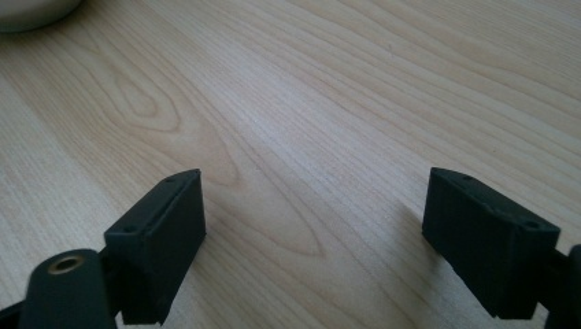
(1) The surface at (185, 296) and the surface at (117, 88): which is further from the camera?
Solution: The surface at (117, 88) is the farther one.
(2) the depth at the surface at (43, 178)?
Solution: 4 inches or so.
(3) Now determine: the surface at (292, 162) or the surface at (187, 63), which is farther from the camera?
Solution: The surface at (187, 63) is the more distant one.
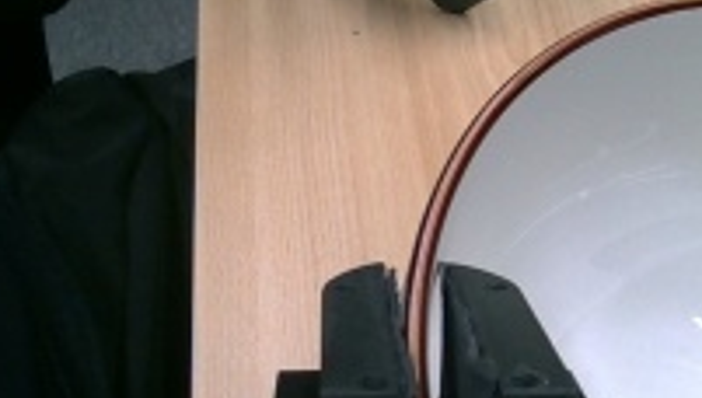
(4) The surface at (260, 207) and the surface at (658, 319): which is further from the camera?
Solution: The surface at (260, 207) is the farther one.
(5) the depth at the surface at (378, 235)?
Solution: 10 inches or so.
(6) Now determine: the surface at (609, 190) or the surface at (15, 267), which is farther from the camera?
Solution: The surface at (15, 267) is the more distant one.
